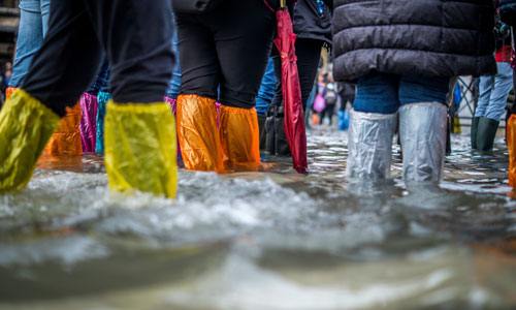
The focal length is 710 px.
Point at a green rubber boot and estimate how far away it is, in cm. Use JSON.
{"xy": [486, 133], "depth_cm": 431.4}
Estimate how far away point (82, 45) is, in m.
2.212
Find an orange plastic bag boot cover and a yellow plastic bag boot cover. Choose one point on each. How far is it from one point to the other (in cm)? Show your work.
Orange plastic bag boot cover: pixel (198, 133), depth ≈ 261.7 cm
Yellow plastic bag boot cover: pixel (140, 148), depth ≈ 195.2 cm
Offset across the image ≈ 12.0 cm
Depth offset = 261.7 - 195.2 = 66.5 cm
Straight-line distance = √(offset across the image² + depth offset²) = √(12.0² + 66.5²) = 67.6 cm
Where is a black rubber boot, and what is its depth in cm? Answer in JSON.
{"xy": [269, 131], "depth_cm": 368.7}
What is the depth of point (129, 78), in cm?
198.8
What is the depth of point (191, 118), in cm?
262.0
